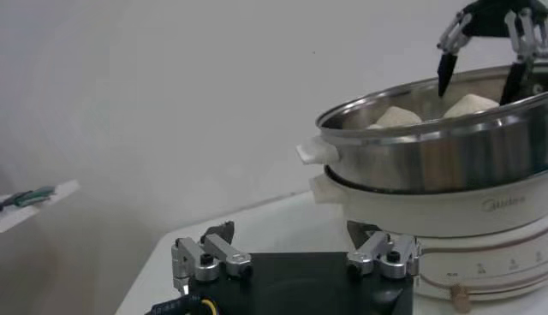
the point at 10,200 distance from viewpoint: 50.5 centimetres
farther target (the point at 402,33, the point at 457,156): the point at 402,33
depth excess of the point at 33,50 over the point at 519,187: 33.8 centimetres
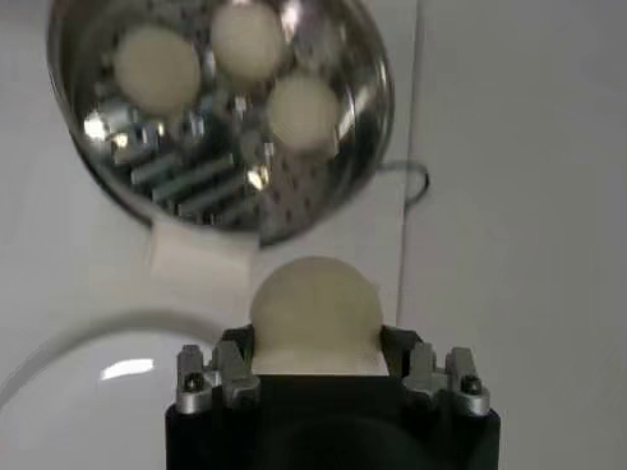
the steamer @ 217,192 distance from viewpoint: 39.5 centimetres
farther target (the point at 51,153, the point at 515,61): the point at 515,61
